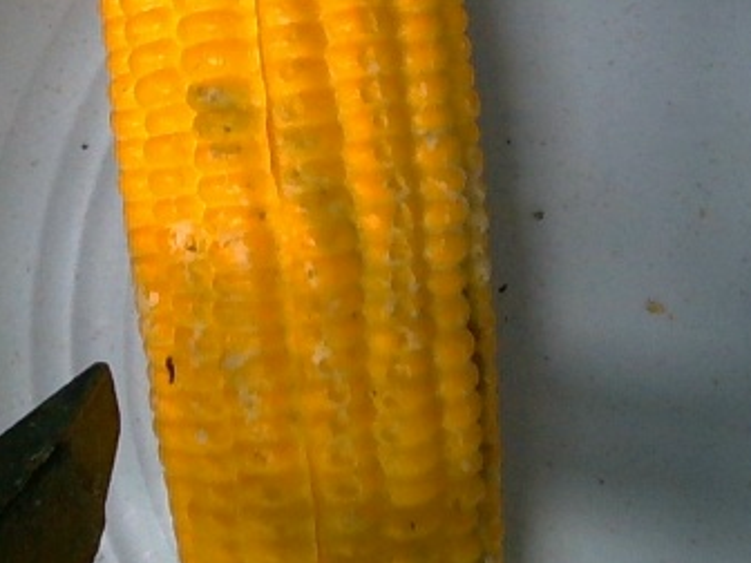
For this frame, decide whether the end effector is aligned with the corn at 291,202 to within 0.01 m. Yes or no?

no

